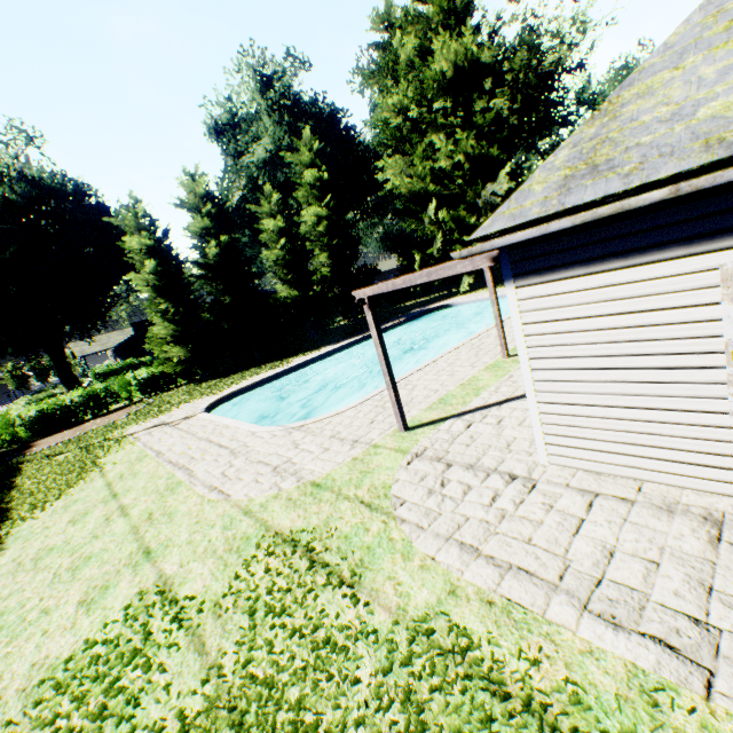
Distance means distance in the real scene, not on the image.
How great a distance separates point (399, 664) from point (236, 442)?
834 cm

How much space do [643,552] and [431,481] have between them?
283cm

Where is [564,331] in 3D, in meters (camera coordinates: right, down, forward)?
(2.51, -0.44, 4.66)

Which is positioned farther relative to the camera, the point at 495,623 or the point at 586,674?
the point at 495,623

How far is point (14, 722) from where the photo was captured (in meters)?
3.80

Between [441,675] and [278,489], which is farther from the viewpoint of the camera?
[278,489]

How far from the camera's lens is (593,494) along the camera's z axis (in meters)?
4.64

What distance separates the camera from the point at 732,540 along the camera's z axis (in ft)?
11.6

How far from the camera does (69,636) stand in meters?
4.87

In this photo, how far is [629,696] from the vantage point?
264 cm

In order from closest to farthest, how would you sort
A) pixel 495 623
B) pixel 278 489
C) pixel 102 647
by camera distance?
1. pixel 495 623
2. pixel 102 647
3. pixel 278 489

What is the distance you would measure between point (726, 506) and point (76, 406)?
28761 mm

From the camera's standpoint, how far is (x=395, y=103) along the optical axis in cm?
2891

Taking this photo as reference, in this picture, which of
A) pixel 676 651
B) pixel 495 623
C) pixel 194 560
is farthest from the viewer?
pixel 194 560

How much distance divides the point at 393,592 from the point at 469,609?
852mm

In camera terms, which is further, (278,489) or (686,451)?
(278,489)

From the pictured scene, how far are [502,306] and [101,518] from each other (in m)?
24.3

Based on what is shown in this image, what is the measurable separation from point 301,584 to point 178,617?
5.40 ft

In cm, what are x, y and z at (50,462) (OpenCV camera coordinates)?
(-1267, 384, 1472)

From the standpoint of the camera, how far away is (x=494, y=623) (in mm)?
3426

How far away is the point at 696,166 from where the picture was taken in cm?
315

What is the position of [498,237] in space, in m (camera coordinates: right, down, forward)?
(1.68, -1.63, 4.65)

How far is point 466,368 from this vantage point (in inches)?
440
